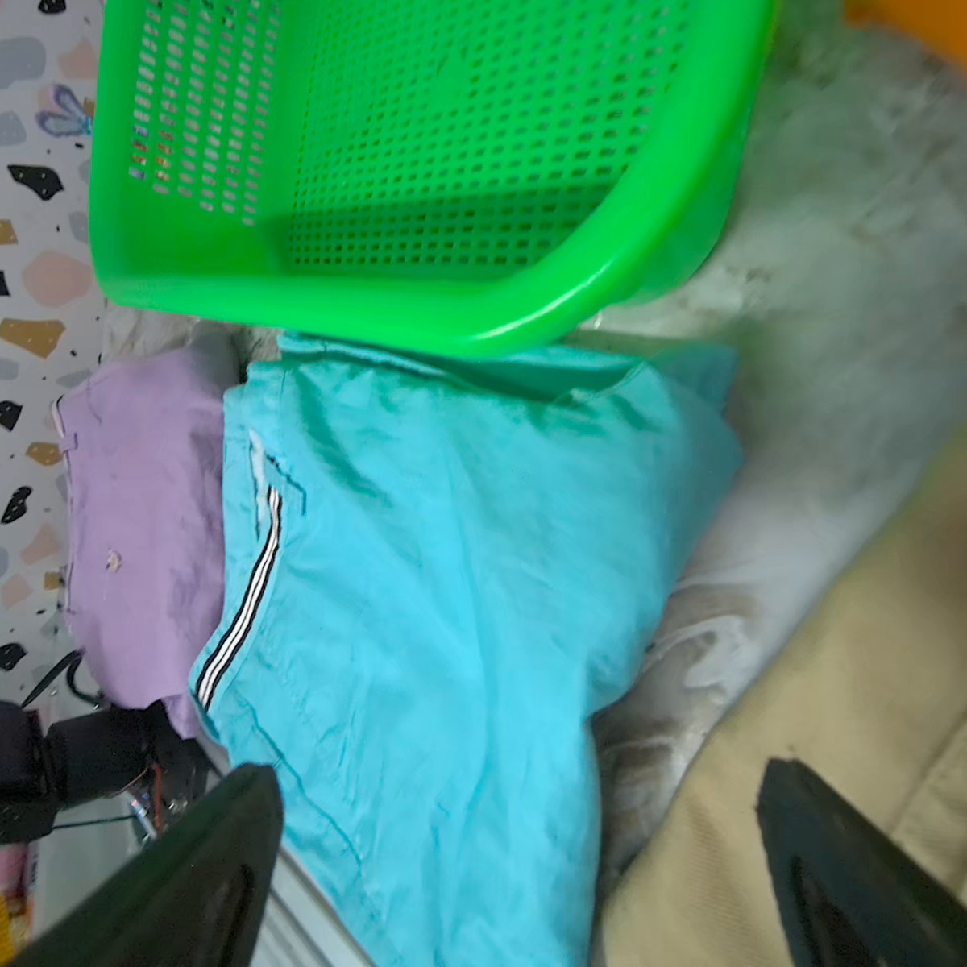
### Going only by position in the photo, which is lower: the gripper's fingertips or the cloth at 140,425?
The gripper's fingertips are lower in the photo.

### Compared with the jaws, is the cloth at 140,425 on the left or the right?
Left, that's it.

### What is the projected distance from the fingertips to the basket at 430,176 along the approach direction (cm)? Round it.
The basket at 430,176 is 24 cm ahead.

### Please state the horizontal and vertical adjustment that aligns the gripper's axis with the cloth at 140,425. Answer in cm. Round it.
The in-plane displacement from the gripper axis to the cloth at 140,425 amounts to 30 cm to the left and 6 cm down.

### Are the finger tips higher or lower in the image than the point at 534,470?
In the image, the finger tips appear lower than the point at 534,470.

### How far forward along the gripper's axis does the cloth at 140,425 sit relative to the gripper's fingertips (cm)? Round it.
The cloth at 140,425: 32 cm.

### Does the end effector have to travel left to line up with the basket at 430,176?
yes

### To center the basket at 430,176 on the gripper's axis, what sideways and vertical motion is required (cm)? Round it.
Move 5 cm to the left and 9 cm up.

